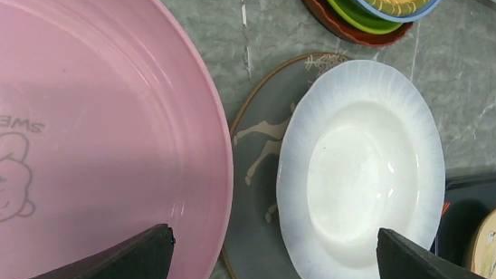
1. Given that the pink plate at [115, 149] won't move, must the grey plate at [256, 257] go left or right to reach it?
Left
2. From the pink plate at [115, 149], is the grey plate at [256, 257] down or up in the frame?
Down
3. Would a 90 mm advance of the gripper push its fingertips past the spot where they're even with the grey plate at [256, 257]? (Y/N)
Y
